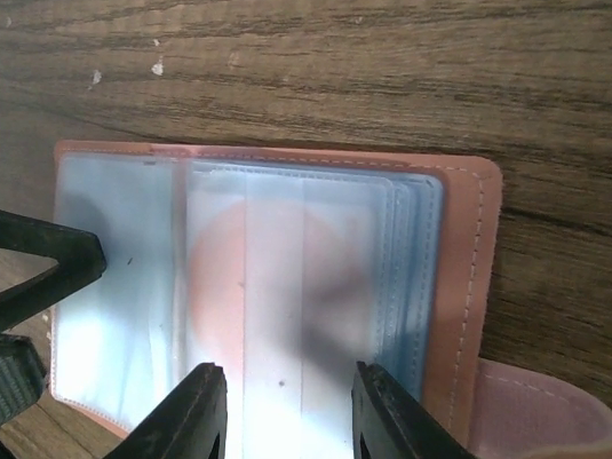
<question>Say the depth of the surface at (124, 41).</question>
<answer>14.5cm</answer>
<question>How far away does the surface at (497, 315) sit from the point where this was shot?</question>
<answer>9.3cm</answer>
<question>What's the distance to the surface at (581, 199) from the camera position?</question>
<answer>8.3cm</answer>
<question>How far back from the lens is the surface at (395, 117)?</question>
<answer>9.9cm</answer>
